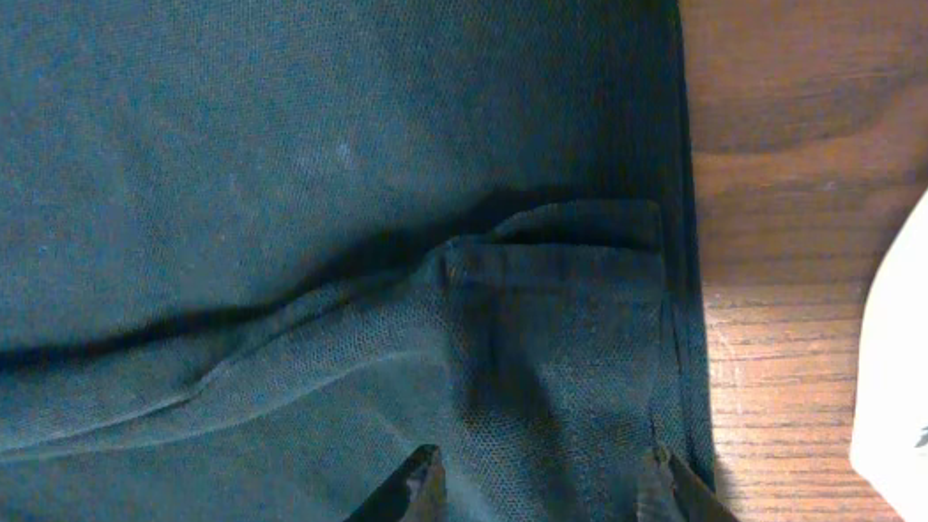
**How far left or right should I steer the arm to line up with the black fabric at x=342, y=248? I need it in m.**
left: 0.048m

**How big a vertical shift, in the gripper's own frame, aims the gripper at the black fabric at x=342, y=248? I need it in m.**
up: 0.022m

